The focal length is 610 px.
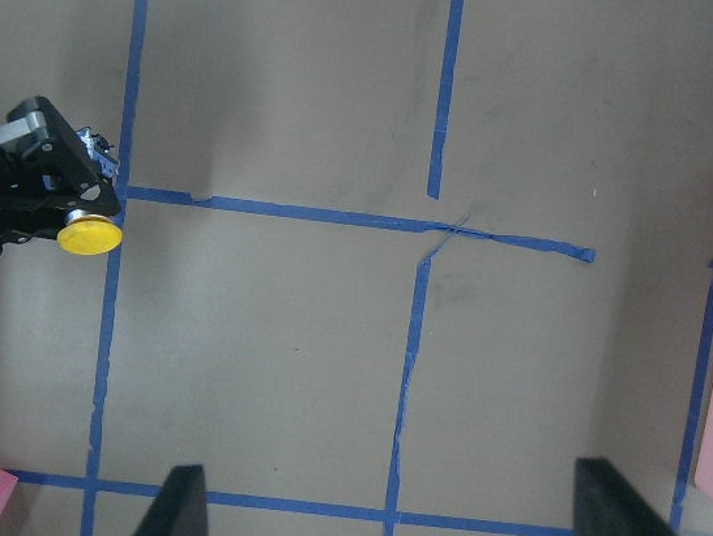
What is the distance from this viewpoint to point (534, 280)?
491mm

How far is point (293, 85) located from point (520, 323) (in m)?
0.261

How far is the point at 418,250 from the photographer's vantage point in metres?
0.484

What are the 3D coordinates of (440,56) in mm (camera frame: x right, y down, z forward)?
(65, -164, 470)

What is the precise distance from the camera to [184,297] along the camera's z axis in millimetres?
479

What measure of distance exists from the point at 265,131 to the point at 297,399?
215 millimetres

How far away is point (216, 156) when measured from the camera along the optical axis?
0.469 m

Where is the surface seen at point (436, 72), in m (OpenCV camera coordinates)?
(0.062, -0.152, 0.471)

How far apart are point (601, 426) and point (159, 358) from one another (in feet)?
1.193

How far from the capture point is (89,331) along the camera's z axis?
478mm

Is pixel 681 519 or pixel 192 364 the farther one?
pixel 681 519

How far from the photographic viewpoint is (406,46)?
0.468 m

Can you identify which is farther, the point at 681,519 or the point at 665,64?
the point at 681,519

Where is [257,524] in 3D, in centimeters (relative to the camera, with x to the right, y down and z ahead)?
(-8.1, 21.1, 50.0)

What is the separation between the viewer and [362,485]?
1.645 feet

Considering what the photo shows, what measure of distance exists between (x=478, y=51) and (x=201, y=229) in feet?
0.842

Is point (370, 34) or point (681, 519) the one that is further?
point (681, 519)

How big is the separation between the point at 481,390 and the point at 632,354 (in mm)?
127

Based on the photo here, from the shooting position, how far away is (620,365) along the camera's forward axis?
50.2 centimetres

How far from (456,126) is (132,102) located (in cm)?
25.2

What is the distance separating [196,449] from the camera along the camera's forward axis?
1.611ft
